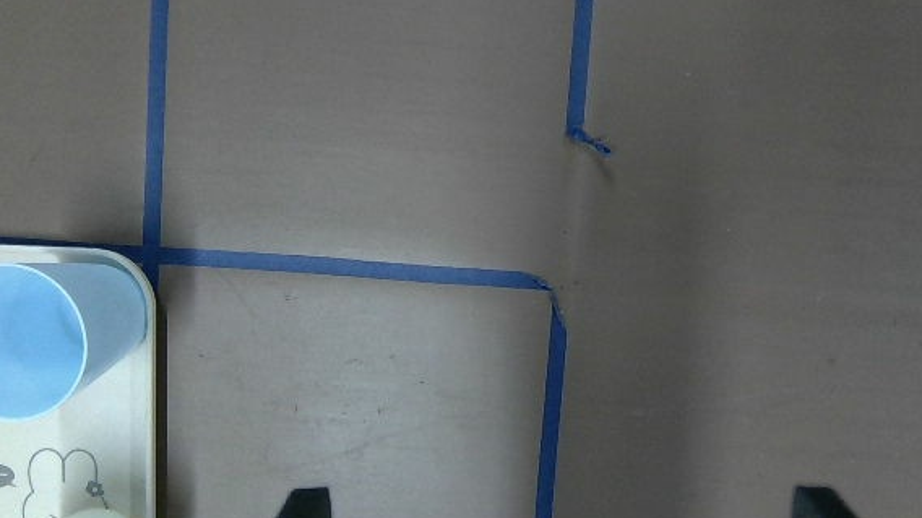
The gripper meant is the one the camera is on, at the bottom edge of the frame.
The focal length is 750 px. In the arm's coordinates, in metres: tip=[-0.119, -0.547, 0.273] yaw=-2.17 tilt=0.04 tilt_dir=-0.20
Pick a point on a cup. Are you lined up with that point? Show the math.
Cup: pixel (43, 349)
Spot straight below the gripper: (539, 297)
Error right in the picture: about -0.280 m
Error up in the picture: about -0.023 m
Picture right, in the arm's axes = (cos(yaw), sin(yaw)) = (cos(-2.17), sin(-2.17)) = (-0.564, -0.826)
Picture up, in the arm's axes = (-sin(yaw), cos(yaw)) = (0.826, -0.564)
Move = error right * picture right + error up * picture up = -0.280 * (-0.564, -0.826) + (-0.023) * (0.826, -0.564) = (0.139, 0.244) m
Goal = tip + move = (-0.119, -0.547) + (0.139, 0.244) = (0.020, -0.303) m
Distance to move = sqrt(0.139^2 + 0.244^2) = 0.281 m
Lined up (within 0.02 m)? 0.281 >= 0.02, so no
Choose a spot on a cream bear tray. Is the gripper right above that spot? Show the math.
Cream bear tray: pixel (72, 460)
Spot straight below the gripper: (539, 297)
Error right in the picture: about -0.283 m
Error up in the picture: about -0.096 m
Picture right, in the arm's axes = (cos(yaw), sin(yaw)) = (cos(-2.17), sin(-2.17)) = (-0.564, -0.826)
Picture up, in the arm's axes = (-sin(yaw), cos(yaw)) = (0.826, -0.564)
Move = error right * picture right + error up * picture up = -0.283 * (-0.564, -0.826) + (-0.096) * (0.826, -0.564) = (0.080, 0.288) m
Goal = tip + move = (-0.119, -0.547) + (0.080, 0.288) = (-0.039, -0.259) m
Distance to move = sqrt(0.080^2 + 0.288^2) = 0.299 m
Lined up (within 0.02 m)? 0.299 >= 0.02, so no
